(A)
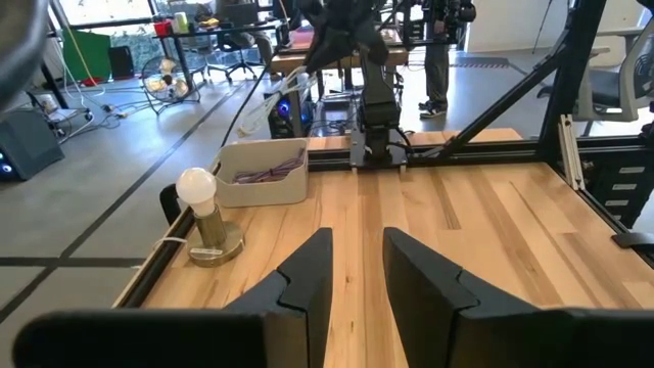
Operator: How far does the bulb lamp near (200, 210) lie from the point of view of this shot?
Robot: around 511 mm
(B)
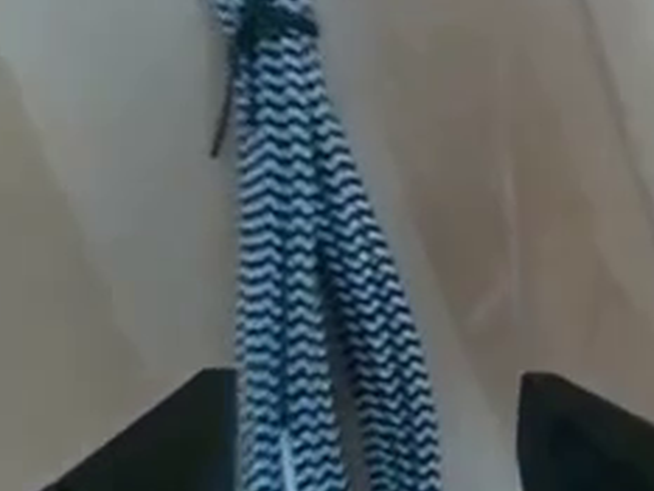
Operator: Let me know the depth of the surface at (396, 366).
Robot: around 128 mm
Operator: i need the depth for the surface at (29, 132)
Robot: around 121 mm
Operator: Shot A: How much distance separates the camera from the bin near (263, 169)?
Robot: around 762 mm
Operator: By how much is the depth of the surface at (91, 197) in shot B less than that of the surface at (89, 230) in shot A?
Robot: 1999 mm
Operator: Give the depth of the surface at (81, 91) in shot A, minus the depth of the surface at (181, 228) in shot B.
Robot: 4439 mm
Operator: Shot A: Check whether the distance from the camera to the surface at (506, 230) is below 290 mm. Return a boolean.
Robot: false
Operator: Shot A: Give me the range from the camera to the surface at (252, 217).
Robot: around 635 mm
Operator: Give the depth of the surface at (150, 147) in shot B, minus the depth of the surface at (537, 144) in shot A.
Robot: -577 mm
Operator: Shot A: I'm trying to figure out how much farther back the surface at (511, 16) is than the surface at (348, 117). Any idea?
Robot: around 1829 mm
